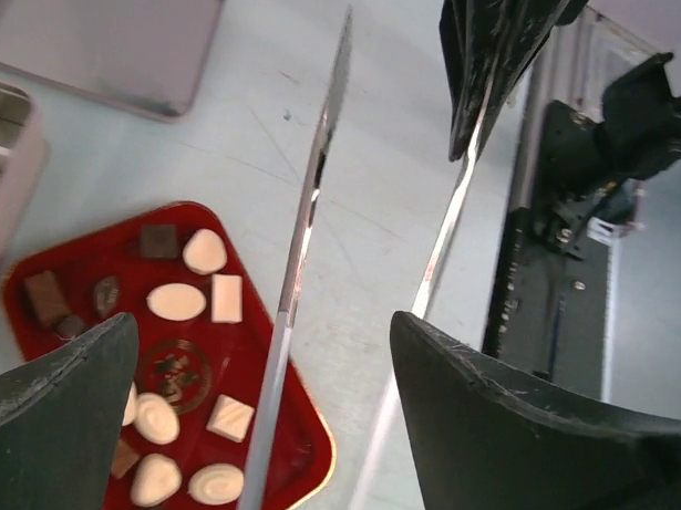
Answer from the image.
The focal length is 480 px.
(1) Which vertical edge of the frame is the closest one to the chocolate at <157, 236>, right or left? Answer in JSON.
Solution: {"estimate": "left"}
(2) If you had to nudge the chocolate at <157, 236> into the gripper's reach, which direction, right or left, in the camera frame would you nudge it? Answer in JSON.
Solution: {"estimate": "right"}
